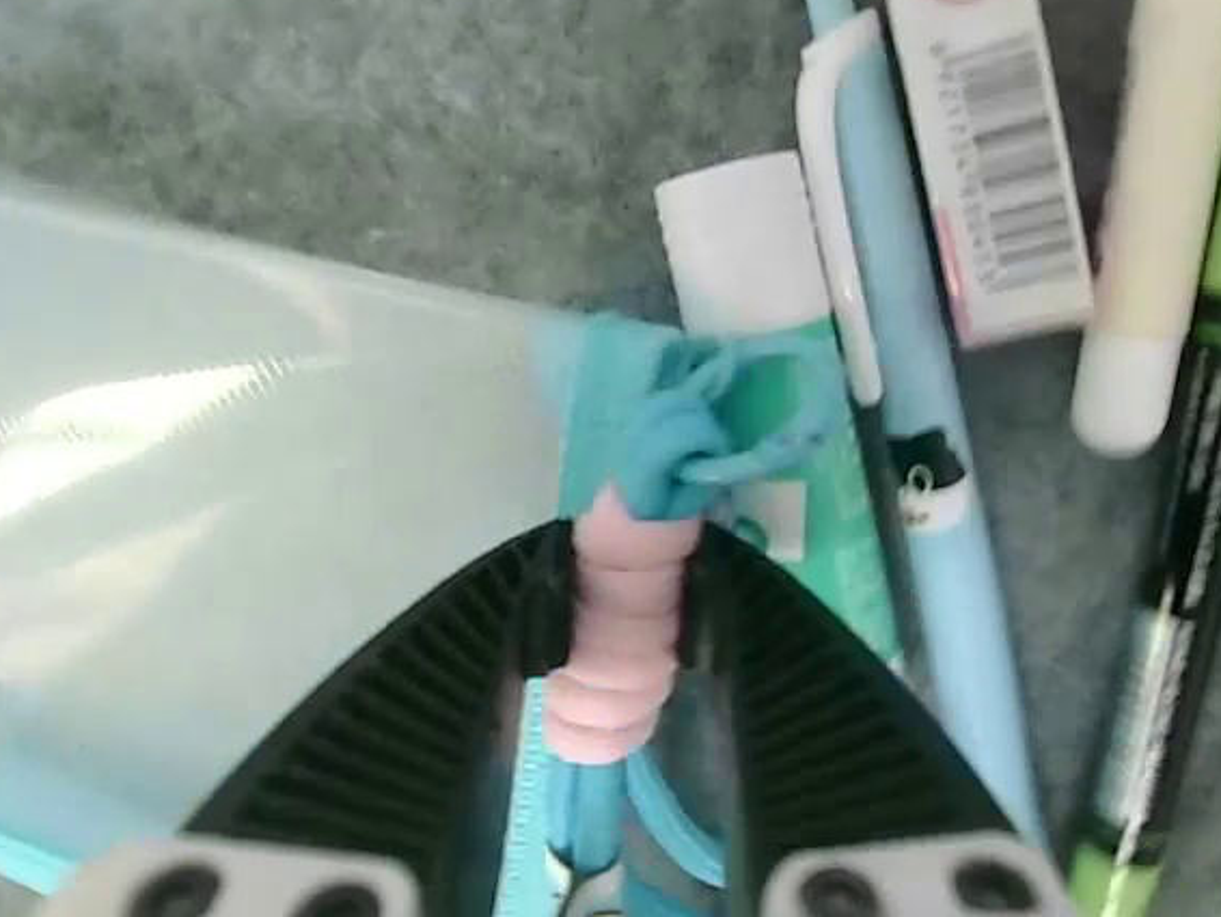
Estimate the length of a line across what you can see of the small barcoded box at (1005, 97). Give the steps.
Physical size ≈ 1.8 cm
Edges: (912, 116), (1056, 88)
Size in the image = √((1056 − 912)² + (116 − 88)²) = 147 px
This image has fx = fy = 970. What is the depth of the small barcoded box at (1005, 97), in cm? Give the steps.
Distance = focal length × physical size / size in the image = 970 × 1.8 / 147 = 11.9 cm
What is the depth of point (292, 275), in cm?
17.3
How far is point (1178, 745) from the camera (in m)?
0.135
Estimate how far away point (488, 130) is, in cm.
15.9
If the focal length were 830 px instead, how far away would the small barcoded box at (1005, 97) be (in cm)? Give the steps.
Distance = focal length × physical size / size in the image = 830 × 1.8 / 147 = 10.2 cm
